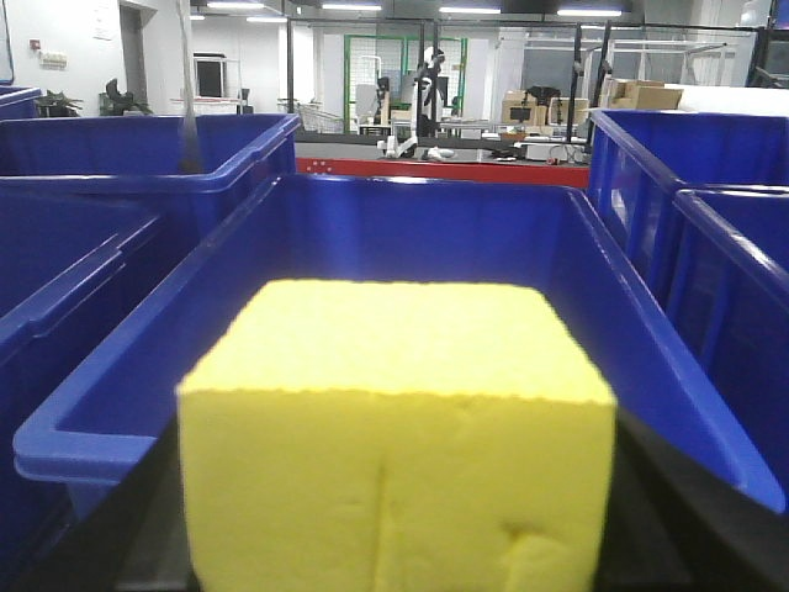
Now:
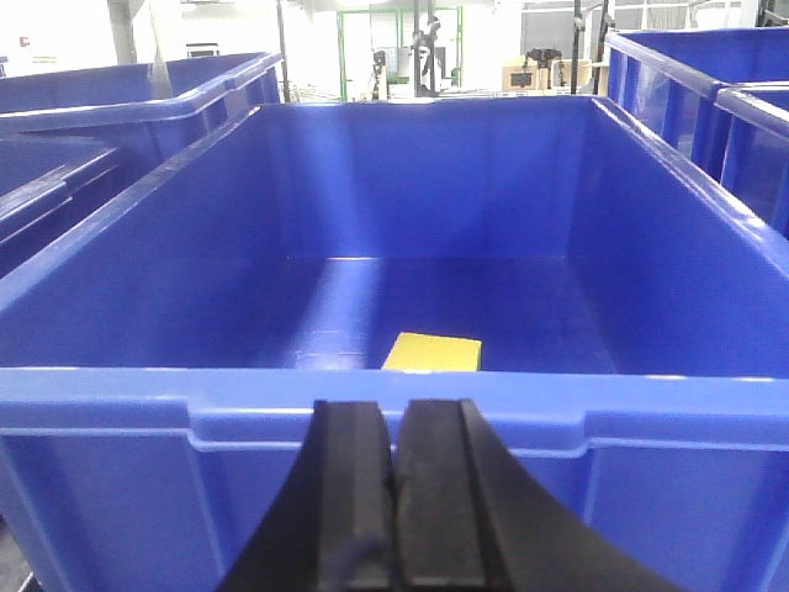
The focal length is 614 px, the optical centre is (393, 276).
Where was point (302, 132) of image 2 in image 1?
[317, 199]
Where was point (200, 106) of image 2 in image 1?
[231, 181]
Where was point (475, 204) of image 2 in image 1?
[463, 270]
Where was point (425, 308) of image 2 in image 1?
hidden
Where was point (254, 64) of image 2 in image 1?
[276, 133]
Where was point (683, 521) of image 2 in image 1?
hidden
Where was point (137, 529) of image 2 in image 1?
hidden
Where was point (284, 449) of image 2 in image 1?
hidden
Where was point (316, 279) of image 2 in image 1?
hidden
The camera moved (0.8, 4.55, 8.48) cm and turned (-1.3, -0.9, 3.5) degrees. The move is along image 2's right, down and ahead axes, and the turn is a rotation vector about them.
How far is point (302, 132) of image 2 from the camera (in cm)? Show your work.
Match in image 1: (317, 199)
Lens distortion: small
Without the rotation = (317, 199) rotated by (1.3, 0.9, -3.5) degrees = (322, 189)
Parallax in y = 189 - 132 = 57 px
Pixels from centre = 189 - 276 = -87 px
Depth = (focal length · move down - pixels from centre · move ahead) / parallax = (614 · 4.55 - (-87) · 8.48) / 57 = (2793.7 - (-737.76)) / 57 = 3531.46 / 57 = 62.0 cm
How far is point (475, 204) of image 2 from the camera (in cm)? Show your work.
Match in image 1: (463, 270)
Lens distortion: small
Without the rotation = (463, 270) rotated by (1.3, 0.9, -3.5) degrees = (472, 251)
Parallax in y = 251 - 204 = 47 px
Pixels from centre = 251 - 276 = -25 px
Depth = (focal length · move down - pixels from centre · move ahead) / parallax = (614 · 4.55 - (-25) · 8.48) / 47 = (2793.7 - (-212)) / 47 = 3005.7 / 47 = 64.0 cm
